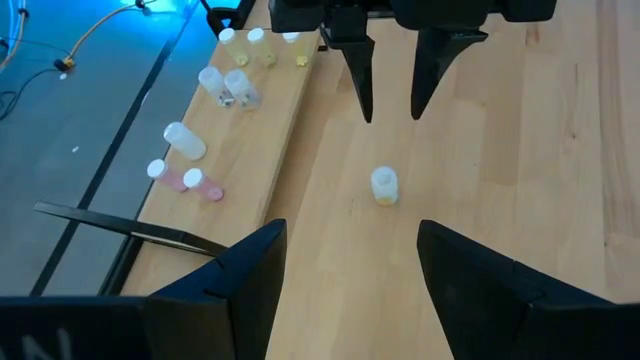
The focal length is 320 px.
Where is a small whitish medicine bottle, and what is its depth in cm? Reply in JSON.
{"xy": [181, 138], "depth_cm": 46.1}
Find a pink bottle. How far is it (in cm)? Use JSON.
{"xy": [196, 180], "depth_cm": 41.3}
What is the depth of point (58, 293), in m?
1.576
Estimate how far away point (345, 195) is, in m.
0.474
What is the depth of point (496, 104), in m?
0.478
